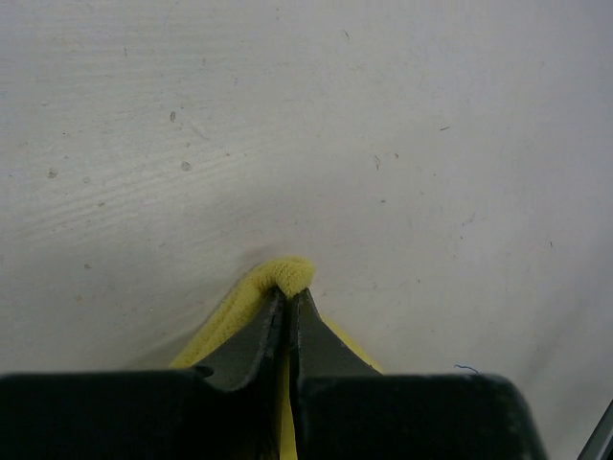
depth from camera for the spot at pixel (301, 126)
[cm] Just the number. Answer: 16.8
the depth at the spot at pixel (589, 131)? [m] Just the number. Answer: 0.340
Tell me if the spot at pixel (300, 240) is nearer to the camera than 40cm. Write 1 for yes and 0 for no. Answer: 1
